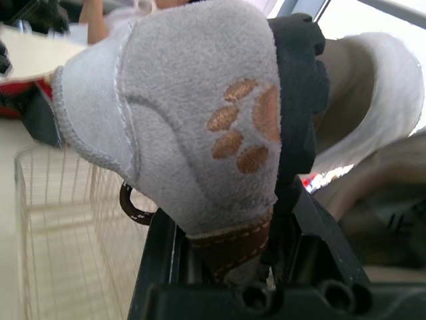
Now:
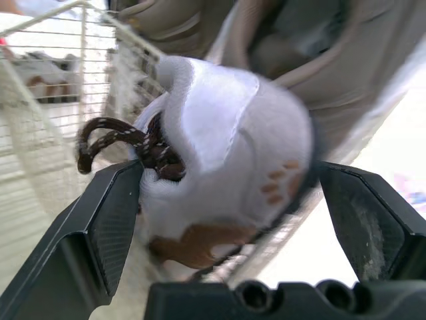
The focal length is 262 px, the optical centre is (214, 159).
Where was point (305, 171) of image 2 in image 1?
moved
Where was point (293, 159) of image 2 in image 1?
moved
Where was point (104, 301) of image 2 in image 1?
on the gripper
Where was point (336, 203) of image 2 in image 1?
on the gripper
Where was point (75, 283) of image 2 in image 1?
on the gripper
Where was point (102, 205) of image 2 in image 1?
on the gripper
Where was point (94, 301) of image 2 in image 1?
on the gripper
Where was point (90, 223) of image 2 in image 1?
on the gripper
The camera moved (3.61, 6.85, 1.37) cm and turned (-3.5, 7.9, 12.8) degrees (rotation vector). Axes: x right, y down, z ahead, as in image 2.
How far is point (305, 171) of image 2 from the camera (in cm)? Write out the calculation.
In image 1: it moved, so can't triangulate
Estimated depth ≈ 8.9 cm
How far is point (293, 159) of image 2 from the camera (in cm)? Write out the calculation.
In image 1: it moved, so can't triangulate
Estimated depth ≈ 8.9 cm
